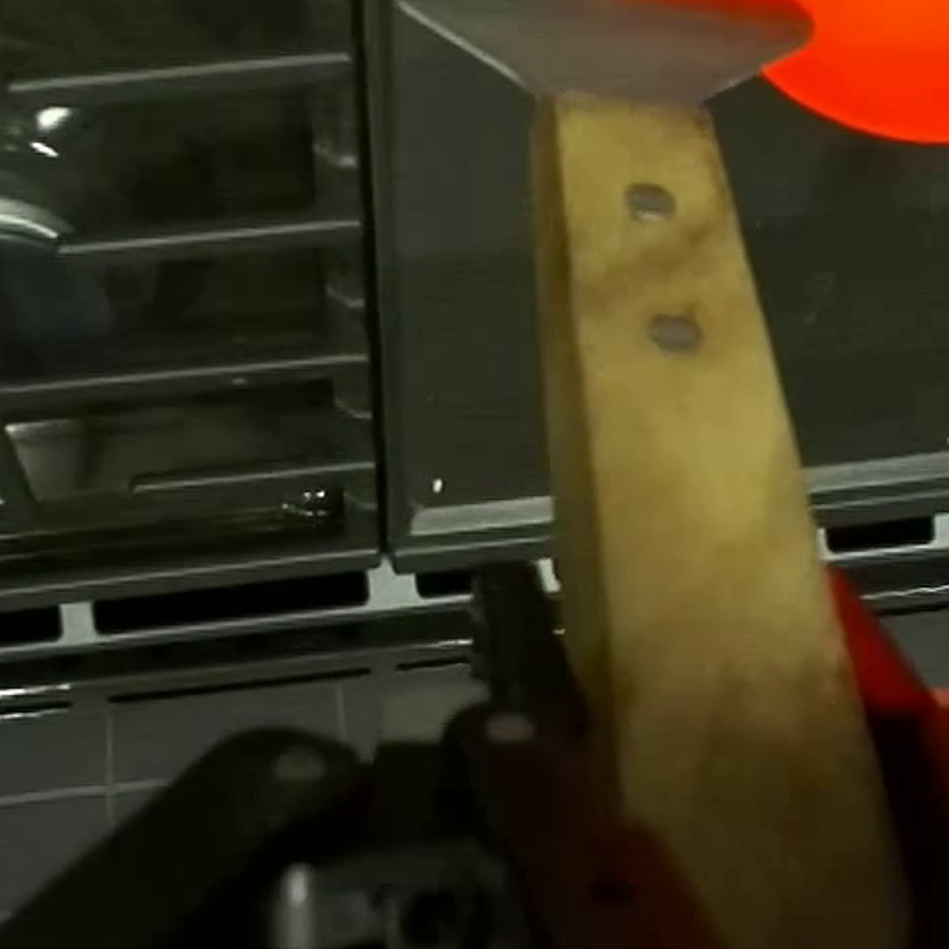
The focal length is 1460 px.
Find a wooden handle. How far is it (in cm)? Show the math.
Location: (685, 459)
Edge pixels: (559, 576), (812, 515)
Span in pixels = sqrt((812 - 559)**2 + (576 - 515)**2) = 260 px
Actual span ~ 2.8 cm
Distance from the camera = focal length * actual span / span in pixels = 1460 * 2.8 / 260 = 15.7 cm
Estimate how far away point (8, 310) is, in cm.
43.1
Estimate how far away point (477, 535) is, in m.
0.551
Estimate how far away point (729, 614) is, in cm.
15.0
